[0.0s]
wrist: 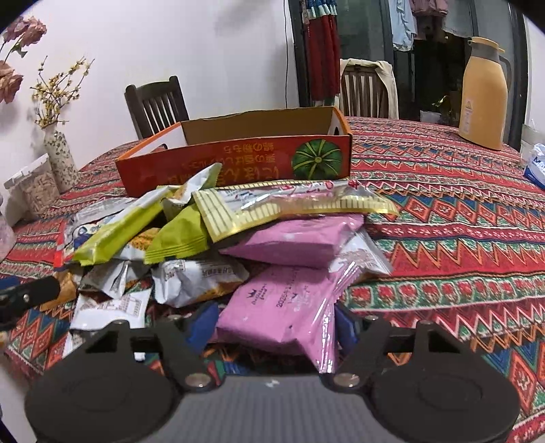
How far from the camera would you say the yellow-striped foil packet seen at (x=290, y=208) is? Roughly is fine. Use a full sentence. Seen from the camera, the yellow-striped foil packet seen at (x=290, y=208) lies at a depth of 7 inches.
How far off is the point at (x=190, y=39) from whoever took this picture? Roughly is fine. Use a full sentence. From the viewpoint of this photo, the point at (x=190, y=39) is 46 inches away.
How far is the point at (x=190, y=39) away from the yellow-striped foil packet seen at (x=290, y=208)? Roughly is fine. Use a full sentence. A string stretched from the point at (x=190, y=39) to the yellow-striped foil packet seen at (x=290, y=208) would measure 68 inches.
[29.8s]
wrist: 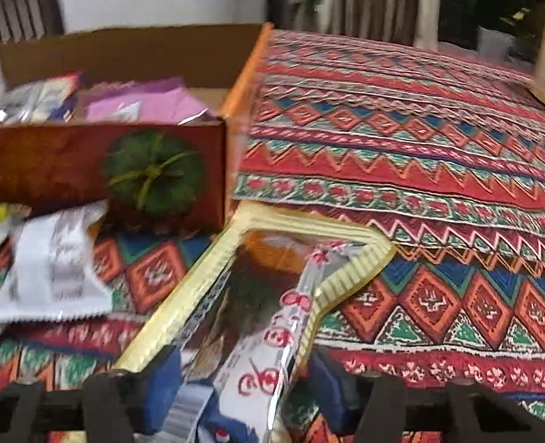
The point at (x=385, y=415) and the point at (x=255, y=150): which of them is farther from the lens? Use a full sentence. Of the pair the point at (x=385, y=415) and the point at (x=255, y=150), the one farther out is the point at (x=255, y=150).
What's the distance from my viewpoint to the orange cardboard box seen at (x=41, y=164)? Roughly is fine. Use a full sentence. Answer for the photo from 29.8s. The orange cardboard box seen at (x=41, y=164) has a depth from the camera of 9 inches.
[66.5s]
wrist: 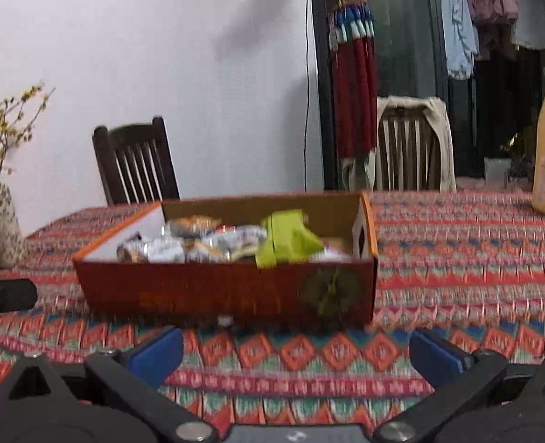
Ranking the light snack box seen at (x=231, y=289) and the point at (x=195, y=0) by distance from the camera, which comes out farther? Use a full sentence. As for the light snack box seen at (x=231, y=289) and the point at (x=195, y=0), the farther away is the point at (x=195, y=0).
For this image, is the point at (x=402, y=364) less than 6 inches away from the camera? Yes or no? no
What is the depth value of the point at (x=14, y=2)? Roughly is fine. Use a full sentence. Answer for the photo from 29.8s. The point at (x=14, y=2) appears at a camera distance of 35 inches.
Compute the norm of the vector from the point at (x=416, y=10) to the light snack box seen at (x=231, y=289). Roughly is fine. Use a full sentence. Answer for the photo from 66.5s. The actual distance between the point at (x=416, y=10) and the light snack box seen at (x=231, y=289) is close to 88 inches.
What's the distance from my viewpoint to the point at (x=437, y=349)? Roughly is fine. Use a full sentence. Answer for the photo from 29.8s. The z-distance from the camera to the point at (x=437, y=349) is 7 inches.
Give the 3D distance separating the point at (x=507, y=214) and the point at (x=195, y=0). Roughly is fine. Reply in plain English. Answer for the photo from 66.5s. Straight-line distance, the point at (x=507, y=214) to the point at (x=195, y=0): 73 inches.
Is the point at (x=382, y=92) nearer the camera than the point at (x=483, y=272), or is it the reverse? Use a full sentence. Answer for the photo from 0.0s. Of the two, the point at (x=382, y=92) and the point at (x=483, y=272), the one nearest the camera is the point at (x=483, y=272).
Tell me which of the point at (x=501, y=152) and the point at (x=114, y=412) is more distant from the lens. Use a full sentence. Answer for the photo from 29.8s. Out of the point at (x=501, y=152) and the point at (x=114, y=412), the one further from the camera is the point at (x=501, y=152).
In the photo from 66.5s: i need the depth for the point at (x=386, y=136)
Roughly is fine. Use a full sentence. From where the picture was taken, the point at (x=386, y=136) is about 65 inches away.
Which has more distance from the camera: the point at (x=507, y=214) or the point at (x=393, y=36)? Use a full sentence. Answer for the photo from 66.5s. In terms of distance to the camera, between the point at (x=393, y=36) and the point at (x=507, y=214) the larger belongs to the point at (x=393, y=36).
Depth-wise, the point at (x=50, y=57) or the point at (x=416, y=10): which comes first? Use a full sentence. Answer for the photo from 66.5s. Between the point at (x=416, y=10) and the point at (x=50, y=57), the nearer to the camera turns out to be the point at (x=50, y=57).
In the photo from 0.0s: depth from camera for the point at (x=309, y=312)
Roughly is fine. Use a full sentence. As far as I can tell, the point at (x=309, y=312) is 5 inches from the camera.
